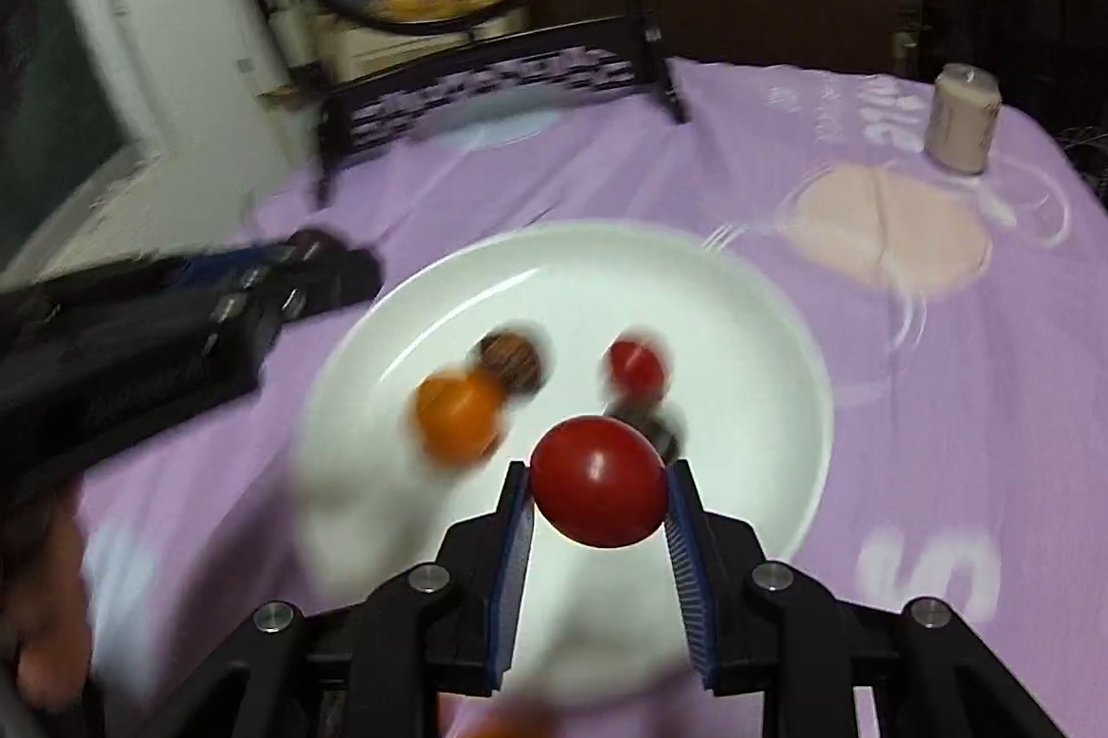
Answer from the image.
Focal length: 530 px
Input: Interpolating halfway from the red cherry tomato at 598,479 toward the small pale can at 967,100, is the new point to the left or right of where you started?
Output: right
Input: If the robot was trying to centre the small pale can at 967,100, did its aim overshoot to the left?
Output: yes
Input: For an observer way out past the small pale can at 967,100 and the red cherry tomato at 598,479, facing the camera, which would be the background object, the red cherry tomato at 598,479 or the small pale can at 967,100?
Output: the red cherry tomato
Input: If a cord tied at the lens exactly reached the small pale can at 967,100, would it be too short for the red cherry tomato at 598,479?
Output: no
